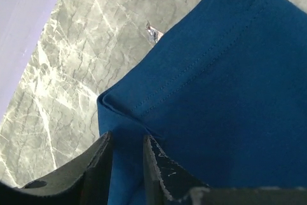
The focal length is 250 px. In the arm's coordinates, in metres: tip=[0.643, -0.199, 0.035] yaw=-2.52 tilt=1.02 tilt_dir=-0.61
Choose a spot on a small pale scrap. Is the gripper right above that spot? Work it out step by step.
Small pale scrap: at (153, 32)
Going straight down, the gripper lands at: (132, 139)
Offset right in the image ~ 0.011 m
Offset up in the image ~ 0.067 m
Image right, in the arm's axes = (cos(yaw), sin(yaw)) = (cos(-2.52), sin(-2.52)) = (-0.813, -0.582)
Image up, in the arm's axes = (-sin(yaw), cos(yaw)) = (0.582, -0.813)
Move = offset right * image right + offset up * image up = 0.011 * (-0.813, -0.582) + 0.067 * (0.582, -0.813) = (0.030, -0.061) m
New position = tip + move = (0.643, -0.199) + (0.030, -0.061) = (0.673, -0.260) m
Length of the move = sqrt(0.030**2 + (-0.061)**2) = 0.068 m
Lined up (within 0.02 m)? 0.068 >= 0.02, so no
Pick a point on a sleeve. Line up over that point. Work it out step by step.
Sleeve: at (234, 83)
Going straight down, the gripper lands at: (132, 139)
Offset right in the image ~ 0.059 m
Offset up in the image ~ 0.031 m
Image right, in the arm's axes = (cos(yaw), sin(yaw)) = (cos(-2.52), sin(-2.52)) = (-0.813, -0.582)
Image up, in the arm's axes = (-sin(yaw), cos(yaw)) = (0.582, -0.813)
Move = offset right * image right + offset up * image up = 0.059 * (-0.813, -0.582) + 0.031 * (0.582, -0.813) = (-0.030, -0.060) m
New position = tip + move = (0.643, -0.199) + (-0.030, -0.060) = (0.613, -0.259) m
Length of the move = sqrt((-0.030)**2 + (-0.060)**2) = 0.067 m
Lined up before the move (within 0.02 m)? 0.067 >= 0.02, so no
